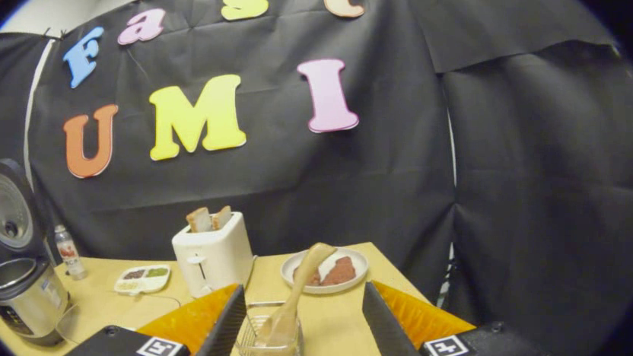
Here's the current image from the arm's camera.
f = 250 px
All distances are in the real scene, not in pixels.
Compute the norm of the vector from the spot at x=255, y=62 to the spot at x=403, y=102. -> Approximately 0.565 metres
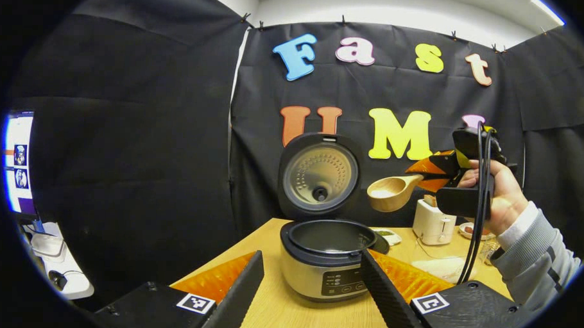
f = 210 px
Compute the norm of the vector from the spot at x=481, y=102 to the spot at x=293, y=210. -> Approximately 1.287 metres
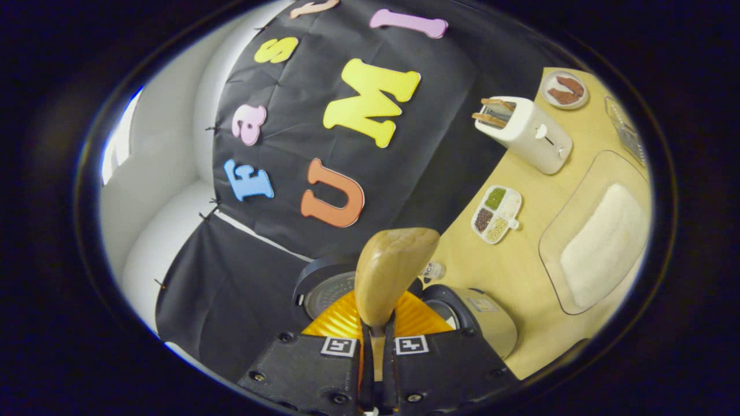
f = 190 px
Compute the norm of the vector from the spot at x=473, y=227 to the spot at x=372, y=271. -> Approximately 0.557 metres
